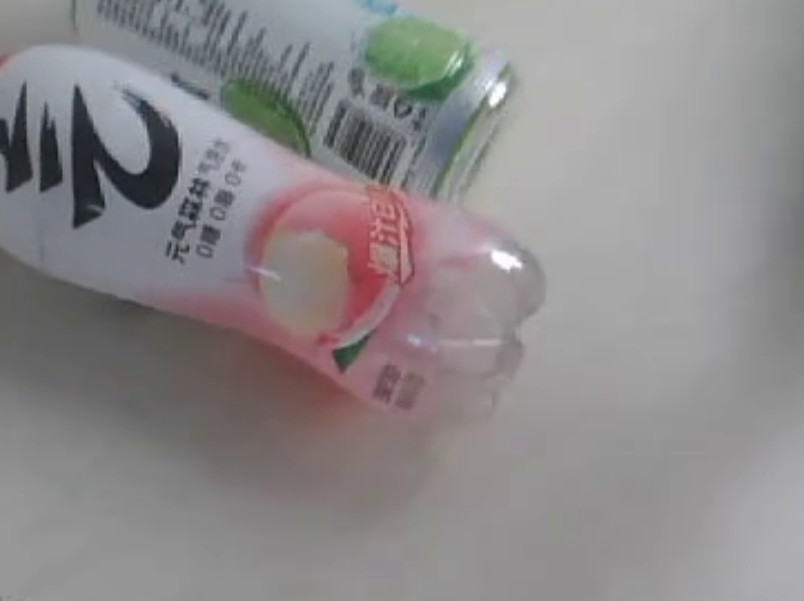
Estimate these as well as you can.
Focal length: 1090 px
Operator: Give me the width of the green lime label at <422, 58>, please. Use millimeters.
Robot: Best guess: 33 millimeters.
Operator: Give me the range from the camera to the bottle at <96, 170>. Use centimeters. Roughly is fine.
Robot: Roughly 30 centimeters.
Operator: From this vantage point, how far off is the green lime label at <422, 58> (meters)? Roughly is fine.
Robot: Estimated at 0.35 meters.
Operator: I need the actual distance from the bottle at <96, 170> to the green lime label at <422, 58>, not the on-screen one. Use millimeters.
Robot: I'd say 108 millimeters.
